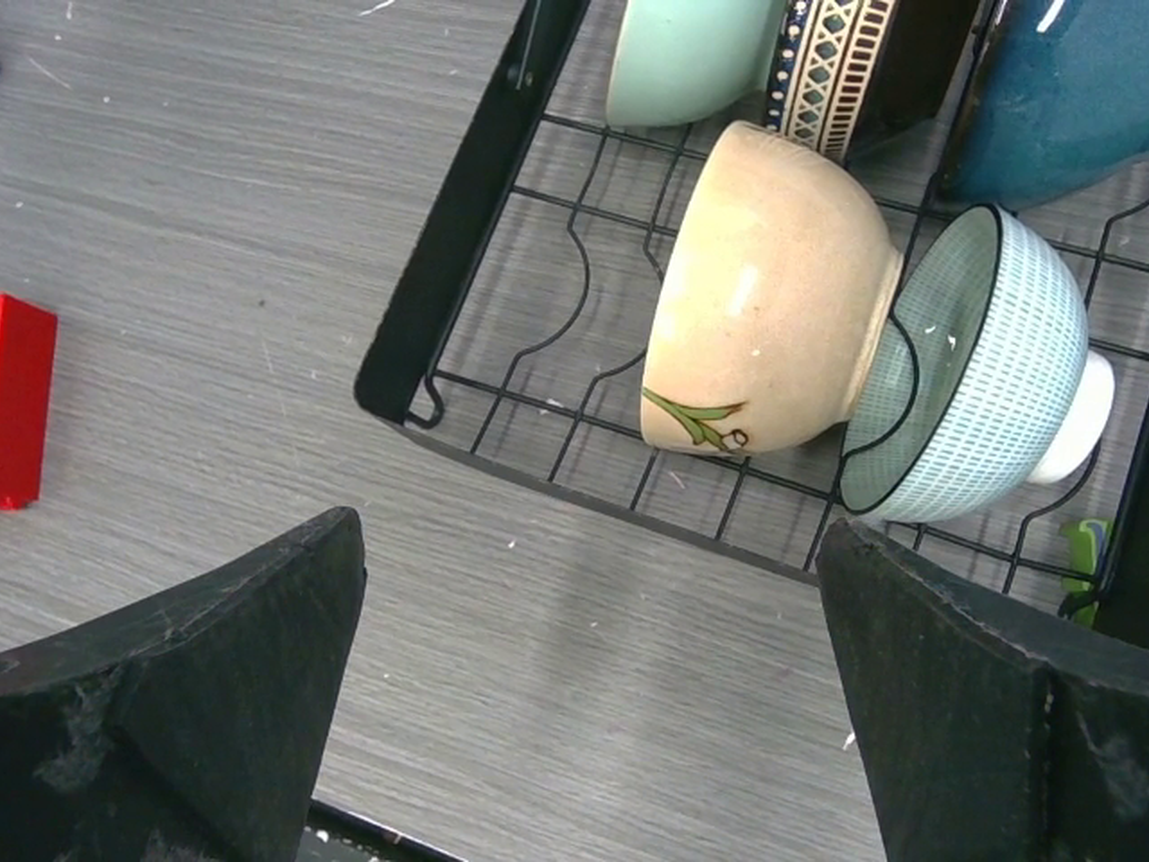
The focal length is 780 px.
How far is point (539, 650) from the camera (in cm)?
32.8
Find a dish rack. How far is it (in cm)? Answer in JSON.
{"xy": [499, 372], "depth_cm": 35.5}
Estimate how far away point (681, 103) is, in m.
0.299
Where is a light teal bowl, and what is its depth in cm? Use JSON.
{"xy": [695, 45], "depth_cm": 27.6}
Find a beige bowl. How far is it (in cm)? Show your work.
Position in the image: (774, 300)
Edge pixels: (726, 452), (819, 155)
Apparent size = sqrt((819 - 726)^2 + (452 - 155)^2) = 311 px
True size ≈ 9.6 cm
Depth = focal length * true size / apparent size = 780 * 9.6 / 311 = 24.1 cm
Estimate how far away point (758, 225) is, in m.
0.224
